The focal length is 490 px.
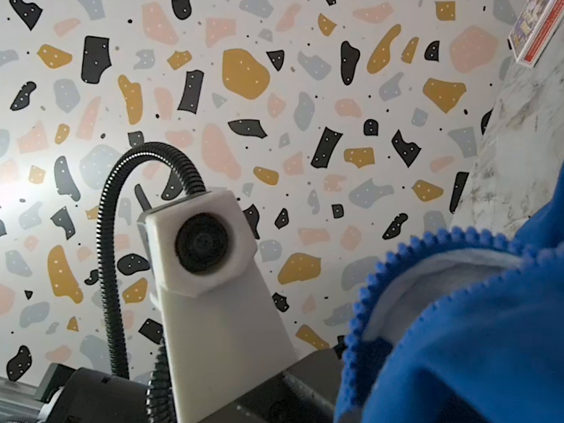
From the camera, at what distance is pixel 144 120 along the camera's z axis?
659mm

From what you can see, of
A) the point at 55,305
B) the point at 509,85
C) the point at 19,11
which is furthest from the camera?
the point at 55,305

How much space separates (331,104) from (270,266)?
0.222 metres

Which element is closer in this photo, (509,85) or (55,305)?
(509,85)

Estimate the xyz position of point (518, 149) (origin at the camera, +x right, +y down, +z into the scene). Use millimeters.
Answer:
(225, -55, 429)

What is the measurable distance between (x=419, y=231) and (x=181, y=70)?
1.199 feet

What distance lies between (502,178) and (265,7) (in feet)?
1.152

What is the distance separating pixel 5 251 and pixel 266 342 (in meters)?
0.627

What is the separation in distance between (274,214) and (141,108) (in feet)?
0.694

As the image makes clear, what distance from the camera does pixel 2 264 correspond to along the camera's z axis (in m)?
0.726

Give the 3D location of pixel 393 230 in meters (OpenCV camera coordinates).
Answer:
(0.154, 0.023, 0.648)

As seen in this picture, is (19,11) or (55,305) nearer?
(19,11)

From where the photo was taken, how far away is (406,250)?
0.359 feet

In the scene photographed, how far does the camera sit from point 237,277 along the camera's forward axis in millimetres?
200

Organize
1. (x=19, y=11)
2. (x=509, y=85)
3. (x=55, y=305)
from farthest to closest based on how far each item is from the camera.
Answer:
(x=55, y=305) → (x=19, y=11) → (x=509, y=85)

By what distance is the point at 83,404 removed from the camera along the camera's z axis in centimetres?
25.3

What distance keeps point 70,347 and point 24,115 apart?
0.964ft

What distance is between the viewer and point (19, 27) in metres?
0.655

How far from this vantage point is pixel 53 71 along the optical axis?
661mm

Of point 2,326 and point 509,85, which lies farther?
point 2,326

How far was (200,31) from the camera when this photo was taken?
0.621 metres

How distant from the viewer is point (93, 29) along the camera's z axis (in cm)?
64.1

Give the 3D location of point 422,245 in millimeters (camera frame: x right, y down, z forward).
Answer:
(32, 7, 108)
